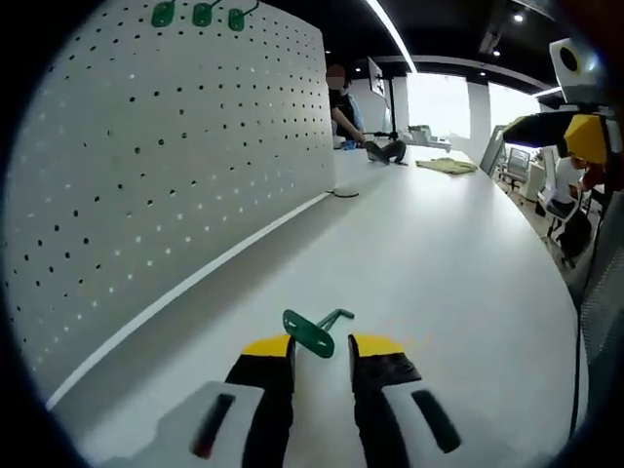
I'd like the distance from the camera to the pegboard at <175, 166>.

Approximately 0.15 m.

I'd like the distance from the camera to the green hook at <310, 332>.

Approximately 0.12 m.

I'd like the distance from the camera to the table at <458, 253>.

Approximately 0.20 m.

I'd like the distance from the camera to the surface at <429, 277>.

Approximately 0.17 m.

